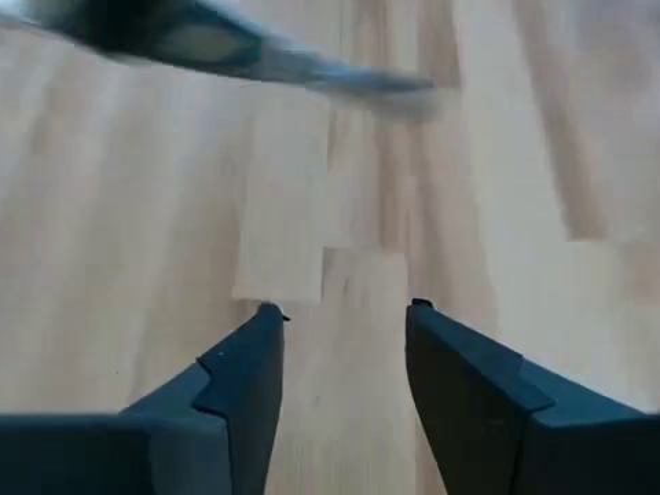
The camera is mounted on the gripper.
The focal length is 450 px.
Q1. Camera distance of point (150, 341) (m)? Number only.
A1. 0.207

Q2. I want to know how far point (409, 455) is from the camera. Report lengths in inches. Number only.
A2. 7.7

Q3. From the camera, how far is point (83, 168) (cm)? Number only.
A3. 25.0

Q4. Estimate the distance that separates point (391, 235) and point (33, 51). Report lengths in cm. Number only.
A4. 27.1

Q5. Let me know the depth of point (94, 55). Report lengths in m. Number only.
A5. 0.294

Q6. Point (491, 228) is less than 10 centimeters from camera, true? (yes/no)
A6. no

